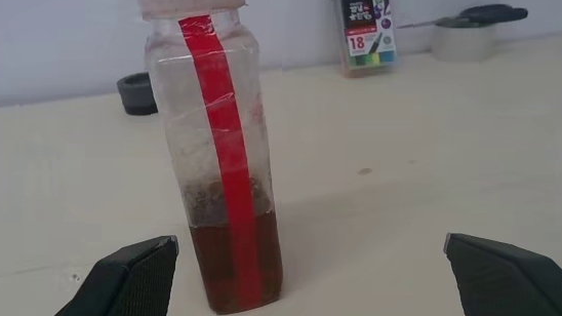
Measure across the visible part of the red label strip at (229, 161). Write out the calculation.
Physical size ≈ 13.5 cm
Edge pixels: (198, 16), (260, 304)
Size in the image = √((260 - 198)² + (304 - 16)²) = 295 px
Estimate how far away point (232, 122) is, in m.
0.16
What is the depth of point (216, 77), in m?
0.15
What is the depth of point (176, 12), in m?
0.14
